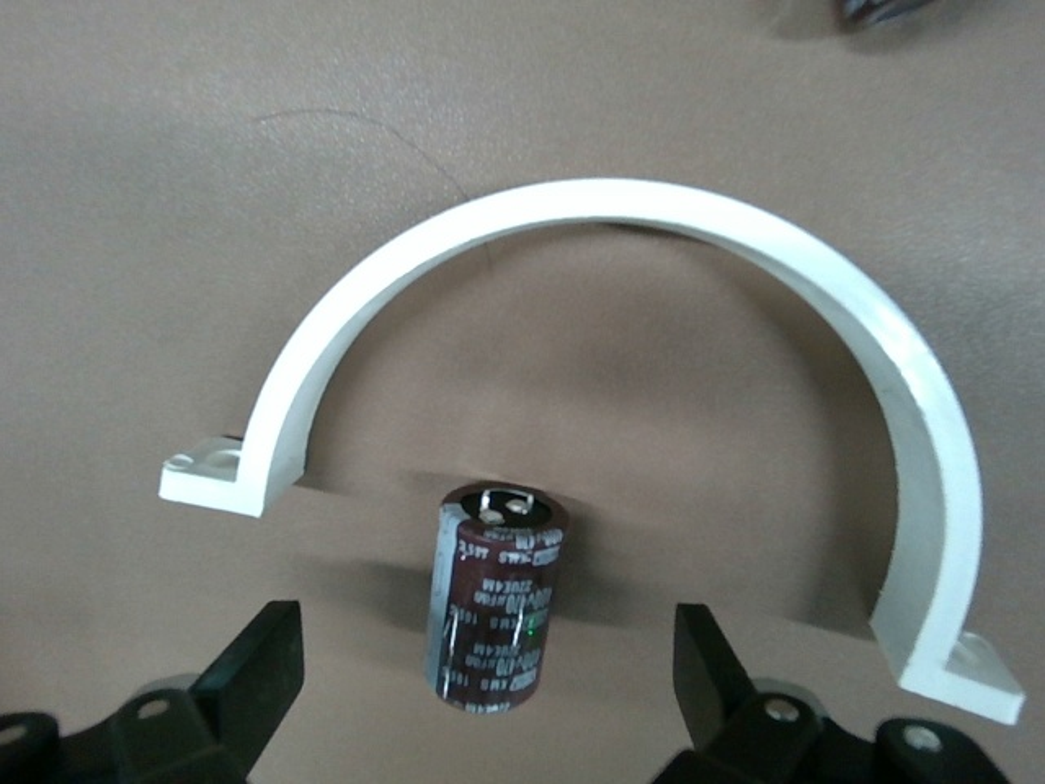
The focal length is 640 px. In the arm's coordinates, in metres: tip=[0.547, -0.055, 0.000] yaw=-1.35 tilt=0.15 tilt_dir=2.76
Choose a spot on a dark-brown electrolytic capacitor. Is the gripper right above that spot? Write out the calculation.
Dark-brown electrolytic capacitor: pixel (493, 596)
Where the gripper would land: (488, 638)
Gap right in the picture ≈ 0.005 m
Gap up in the picture ≈ 0.024 m
Picture right, in the arm's axes = (cos(yaw), sin(yaw)) = (cos(-1.35), sin(-1.35)) = (0.219, -0.976)
Picture up, in the arm's axes = (-sin(yaw), cos(yaw)) = (0.976, 0.219)
Move = gap right × picture right + gap up × picture up = 0.005 × (0.219, -0.976) + 0.024 × (0.976, 0.219) = (0.025, 0.000) m
Target = tip + move = (0.547, -0.055) + (0.025, 0.000) = (0.572, -0.055) m
Distance to move = √(0.025² + 0.000²) = 0.025 m
Lined up (within 0.02 m)? 0.025 ≥ 0.02, so no
